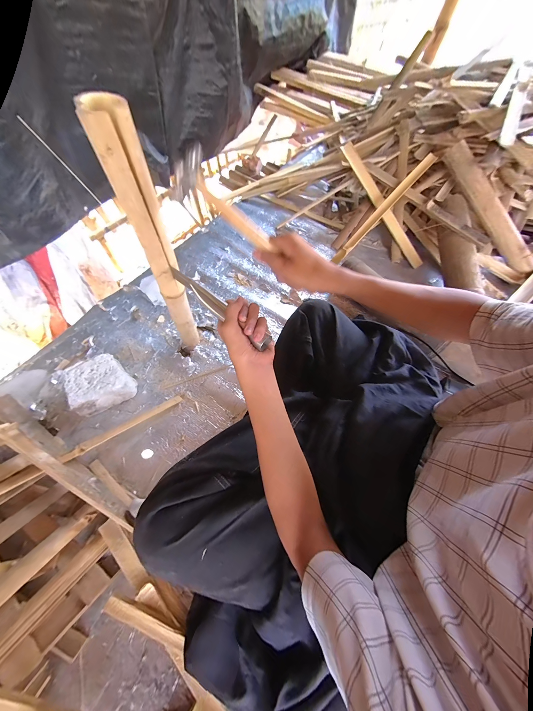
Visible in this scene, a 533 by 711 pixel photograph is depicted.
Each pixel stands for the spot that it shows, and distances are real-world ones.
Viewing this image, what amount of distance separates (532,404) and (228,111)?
5.133 ft

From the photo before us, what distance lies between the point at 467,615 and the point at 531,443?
0.15m

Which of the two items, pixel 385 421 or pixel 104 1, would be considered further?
pixel 104 1

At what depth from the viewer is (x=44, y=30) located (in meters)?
0.64

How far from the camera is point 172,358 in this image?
676 millimetres

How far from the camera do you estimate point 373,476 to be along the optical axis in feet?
1.28

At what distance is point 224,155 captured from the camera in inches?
60.56

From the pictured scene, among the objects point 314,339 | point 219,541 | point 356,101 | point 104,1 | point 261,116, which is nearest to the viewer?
point 219,541

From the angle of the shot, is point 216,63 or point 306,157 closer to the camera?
point 216,63

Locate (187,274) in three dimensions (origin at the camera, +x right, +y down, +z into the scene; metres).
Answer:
(-0.280, -0.285, 0.823)

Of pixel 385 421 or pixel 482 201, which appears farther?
pixel 482 201

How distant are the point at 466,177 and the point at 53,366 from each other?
1.39m

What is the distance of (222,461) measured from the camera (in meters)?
0.40

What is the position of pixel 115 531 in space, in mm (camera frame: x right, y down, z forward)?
(-284, 331, 437)

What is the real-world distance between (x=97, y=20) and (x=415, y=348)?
1.26 meters

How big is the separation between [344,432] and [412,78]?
1385 mm

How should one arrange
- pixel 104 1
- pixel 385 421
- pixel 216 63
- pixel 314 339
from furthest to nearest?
pixel 216 63 > pixel 104 1 > pixel 314 339 > pixel 385 421

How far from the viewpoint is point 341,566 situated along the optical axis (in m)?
0.27

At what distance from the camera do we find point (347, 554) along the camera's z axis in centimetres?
33.2

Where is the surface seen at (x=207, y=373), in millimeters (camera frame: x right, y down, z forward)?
(-169, 50, 660)

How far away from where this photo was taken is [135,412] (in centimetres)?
59.3

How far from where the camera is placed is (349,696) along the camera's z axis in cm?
18.1

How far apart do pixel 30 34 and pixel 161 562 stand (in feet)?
4.15
